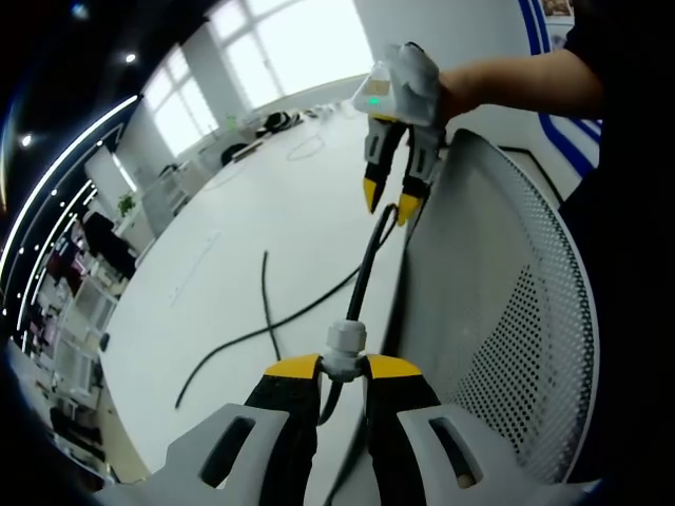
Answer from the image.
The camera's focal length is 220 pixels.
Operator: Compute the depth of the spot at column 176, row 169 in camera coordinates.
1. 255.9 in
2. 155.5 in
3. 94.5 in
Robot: 3
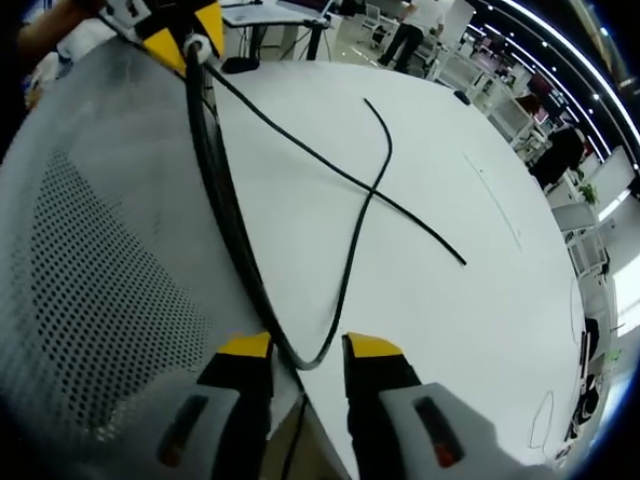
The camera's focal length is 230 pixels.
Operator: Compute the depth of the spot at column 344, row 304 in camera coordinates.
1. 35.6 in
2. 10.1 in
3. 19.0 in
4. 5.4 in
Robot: 2
